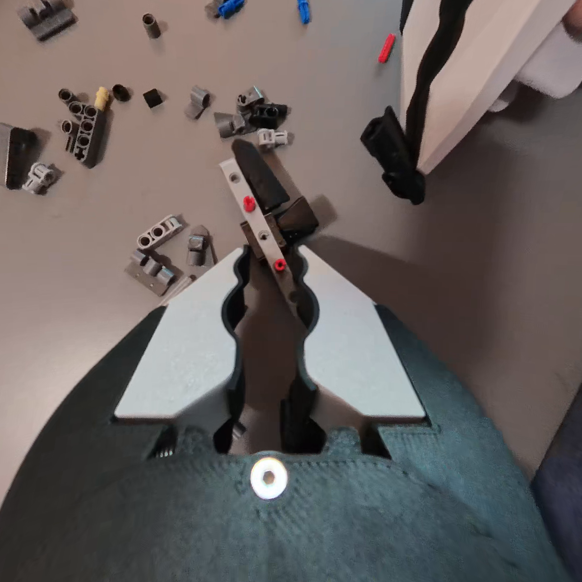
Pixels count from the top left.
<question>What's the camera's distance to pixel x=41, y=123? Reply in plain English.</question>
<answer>Looks like 0.143 metres.</answer>
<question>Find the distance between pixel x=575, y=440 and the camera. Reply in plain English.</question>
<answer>Depth: 0.163 metres.</answer>
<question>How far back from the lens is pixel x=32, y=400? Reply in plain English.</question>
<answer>That's 0.141 metres.</answer>
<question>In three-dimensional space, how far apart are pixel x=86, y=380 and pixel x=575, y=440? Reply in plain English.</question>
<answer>Estimated: 0.223 metres.</answer>
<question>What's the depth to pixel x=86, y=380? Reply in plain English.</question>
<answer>That's 0.068 metres.</answer>
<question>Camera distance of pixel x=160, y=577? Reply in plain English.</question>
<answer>Estimated at 0.040 metres.</answer>
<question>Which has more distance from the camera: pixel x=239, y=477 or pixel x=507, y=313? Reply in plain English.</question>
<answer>Pixel x=507, y=313, it's more distant.</answer>
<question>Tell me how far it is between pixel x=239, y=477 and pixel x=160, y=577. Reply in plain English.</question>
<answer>Estimated: 0.015 metres.</answer>
